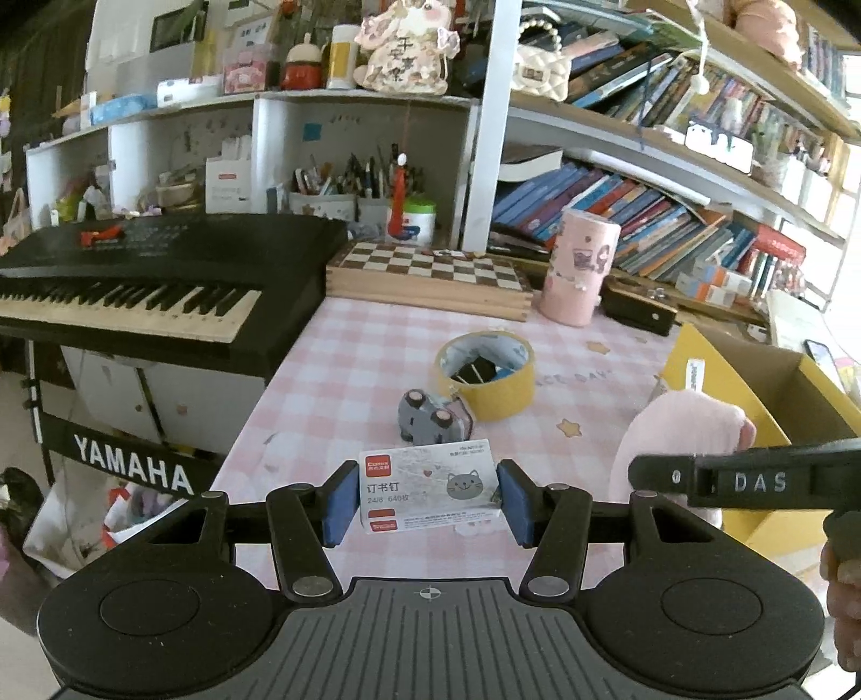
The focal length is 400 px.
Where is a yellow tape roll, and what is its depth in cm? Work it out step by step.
Pixel: (498, 399)
Endpoints: (436, 376), (534, 375)
Apparent span = √((534 − 436)² + (376 − 375)²) = 98 px
Real span ≈ 8.7 cm
Distance from the camera = focal length × real span / apparent span = 400 × 8.7 / 98 = 35.5 cm
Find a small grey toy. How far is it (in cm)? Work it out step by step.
Pixel: (429, 421)
Endpoints: (398, 417), (471, 417)
Apparent span = 471 − 398 = 73 px
Real span ≈ 6.1 cm
Distance from the camera = focal length × real span / apparent span = 400 × 6.1 / 73 = 33.4 cm
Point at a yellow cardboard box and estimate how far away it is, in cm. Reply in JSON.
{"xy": [763, 377], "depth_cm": 37.8}
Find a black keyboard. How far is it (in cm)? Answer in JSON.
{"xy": [222, 292], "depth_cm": 49.0}
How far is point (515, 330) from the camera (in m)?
0.535
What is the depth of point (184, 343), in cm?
41.4
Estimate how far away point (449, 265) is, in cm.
58.6
